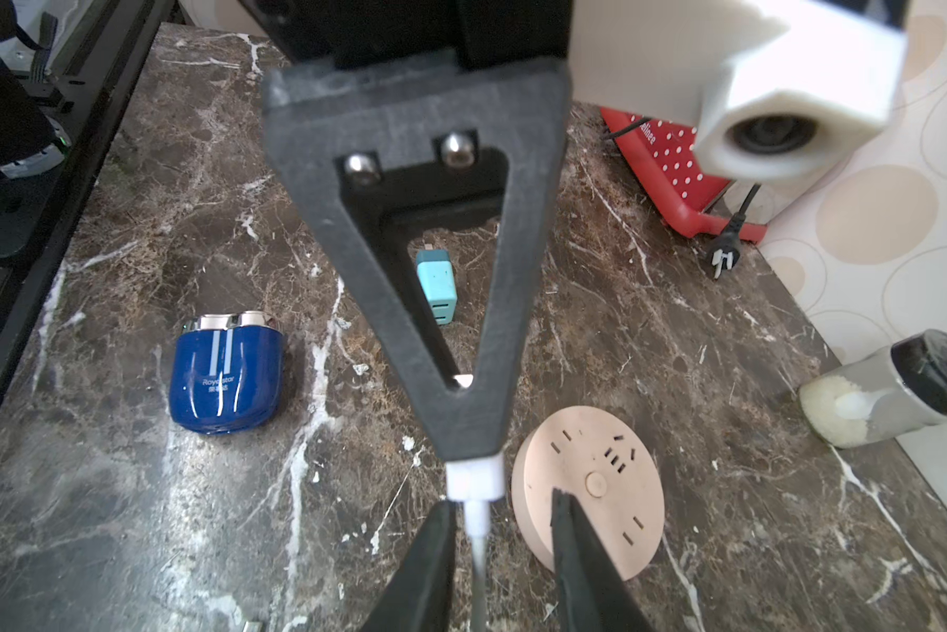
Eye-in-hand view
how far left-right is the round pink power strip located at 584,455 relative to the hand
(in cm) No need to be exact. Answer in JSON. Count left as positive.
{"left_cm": -5}
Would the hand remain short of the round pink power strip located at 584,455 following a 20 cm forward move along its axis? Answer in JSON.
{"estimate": false}
